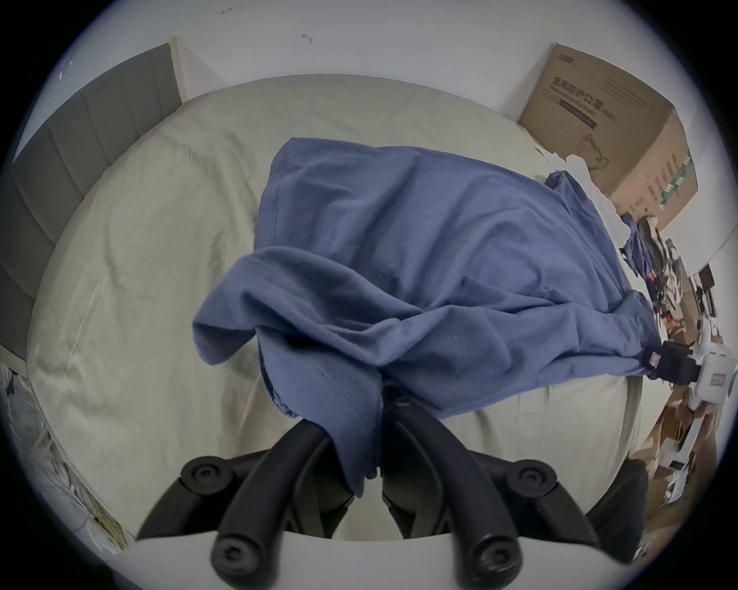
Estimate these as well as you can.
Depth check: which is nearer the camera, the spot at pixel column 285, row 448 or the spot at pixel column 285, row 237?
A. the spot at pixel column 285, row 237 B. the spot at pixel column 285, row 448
B. the spot at pixel column 285, row 448
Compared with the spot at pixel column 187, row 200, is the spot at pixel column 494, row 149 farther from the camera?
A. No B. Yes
B. Yes
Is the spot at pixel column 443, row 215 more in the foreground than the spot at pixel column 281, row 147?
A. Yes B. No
A. Yes
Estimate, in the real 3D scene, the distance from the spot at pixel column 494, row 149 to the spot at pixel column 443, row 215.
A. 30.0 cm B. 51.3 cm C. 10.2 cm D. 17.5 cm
A. 30.0 cm
